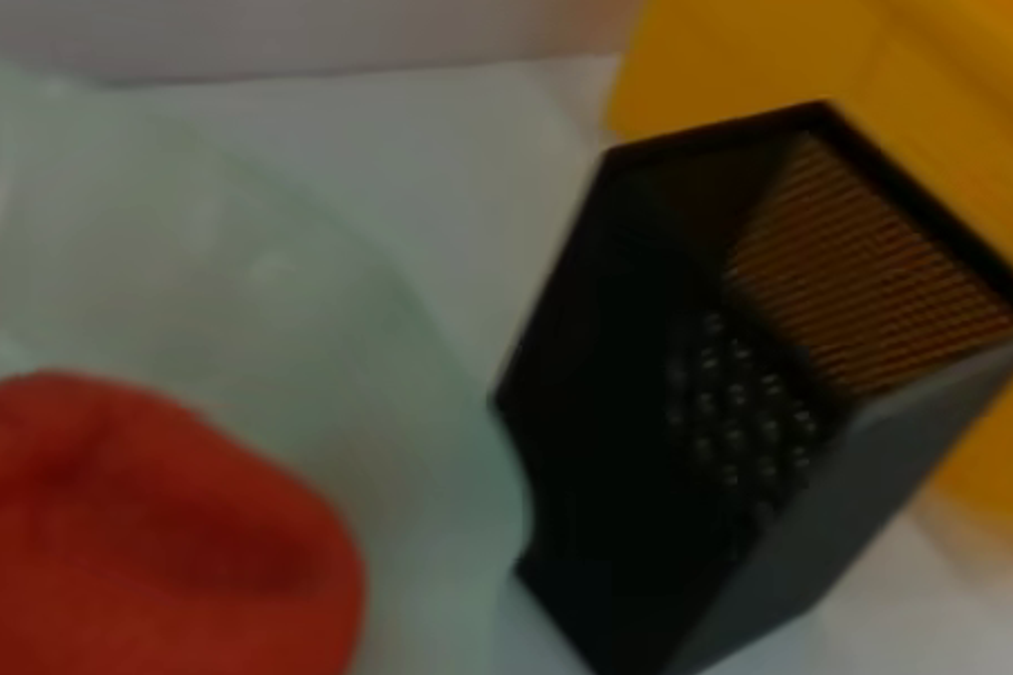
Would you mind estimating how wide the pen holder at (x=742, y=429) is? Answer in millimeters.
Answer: 124 mm
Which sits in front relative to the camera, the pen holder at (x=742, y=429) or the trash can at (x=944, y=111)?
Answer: the pen holder
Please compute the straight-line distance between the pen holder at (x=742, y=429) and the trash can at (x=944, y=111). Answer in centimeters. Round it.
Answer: 14 cm
